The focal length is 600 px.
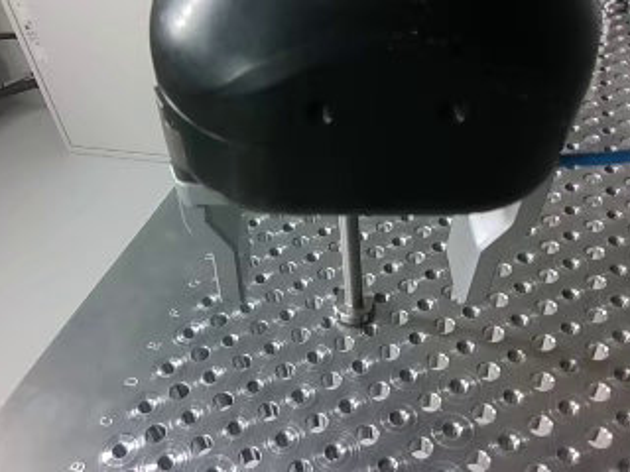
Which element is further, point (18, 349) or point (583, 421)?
point (18, 349)

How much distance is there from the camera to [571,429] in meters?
0.220

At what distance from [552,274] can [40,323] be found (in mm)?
1205

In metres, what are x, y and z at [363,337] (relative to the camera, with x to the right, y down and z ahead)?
(0.021, 0.044, 0.261)

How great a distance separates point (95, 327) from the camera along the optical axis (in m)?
0.280

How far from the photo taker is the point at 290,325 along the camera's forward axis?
0.270 meters

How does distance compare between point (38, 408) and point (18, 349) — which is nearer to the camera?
point (38, 408)

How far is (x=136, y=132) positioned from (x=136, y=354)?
1.466 metres

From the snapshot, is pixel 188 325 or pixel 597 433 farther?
pixel 188 325

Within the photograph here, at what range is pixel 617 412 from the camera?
22.4 cm

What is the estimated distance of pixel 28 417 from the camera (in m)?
0.245

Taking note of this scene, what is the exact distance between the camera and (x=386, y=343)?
258mm

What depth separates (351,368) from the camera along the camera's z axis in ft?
0.818

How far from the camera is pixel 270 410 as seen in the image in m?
0.238

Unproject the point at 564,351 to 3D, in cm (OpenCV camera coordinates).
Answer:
(10.2, 4.7, 24.6)

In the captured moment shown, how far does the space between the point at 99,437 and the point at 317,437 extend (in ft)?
0.286

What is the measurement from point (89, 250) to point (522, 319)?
1.311 m
